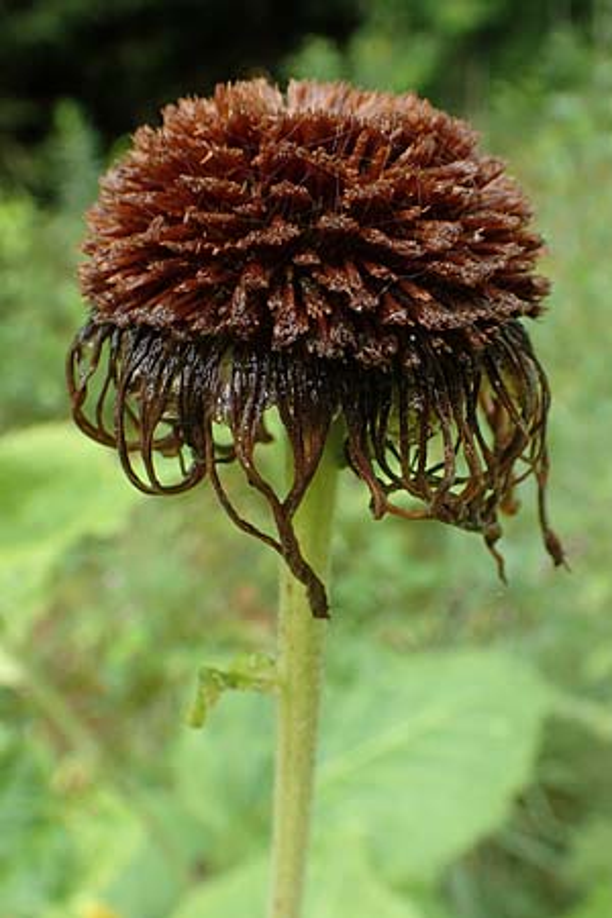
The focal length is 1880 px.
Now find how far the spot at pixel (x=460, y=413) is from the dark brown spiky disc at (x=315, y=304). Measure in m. 0.02 metres
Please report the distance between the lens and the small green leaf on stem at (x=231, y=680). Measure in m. 0.22 metres
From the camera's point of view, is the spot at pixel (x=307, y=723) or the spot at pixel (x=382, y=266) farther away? The spot at pixel (x=307, y=723)
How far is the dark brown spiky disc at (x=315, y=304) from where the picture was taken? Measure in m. 0.19 metres
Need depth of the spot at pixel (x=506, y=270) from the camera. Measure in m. 0.20 metres
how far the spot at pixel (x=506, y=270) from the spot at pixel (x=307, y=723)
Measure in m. 0.06 metres
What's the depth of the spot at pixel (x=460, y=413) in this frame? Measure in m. 0.20 metres
